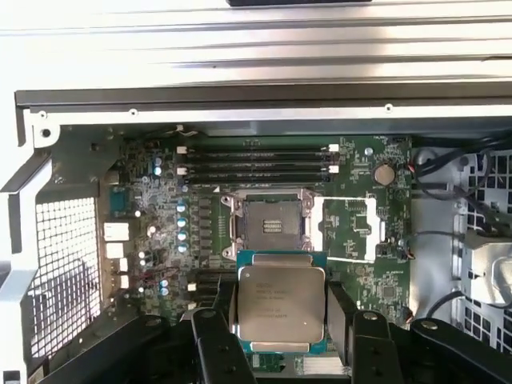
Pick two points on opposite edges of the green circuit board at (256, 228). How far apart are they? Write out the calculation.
True size ~ 27.8 cm
Opposite edges: (139, 227), (409, 230)
Apparent size = sqrt((409 - 139)**2 + (230 - 227)**2) = 270 px
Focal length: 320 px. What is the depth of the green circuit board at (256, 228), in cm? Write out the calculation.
Distance from the camera = focal length * true size / apparent size = 320 * 27.8 / 270 = 32.9 cm
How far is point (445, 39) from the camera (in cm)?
16.7
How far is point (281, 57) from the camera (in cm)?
16.8
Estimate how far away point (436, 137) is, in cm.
33.4
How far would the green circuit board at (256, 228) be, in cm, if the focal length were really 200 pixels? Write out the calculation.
Distance from the camera = focal length * true size / apparent size = 200 * 27.8 / 270 = 20.6 cm
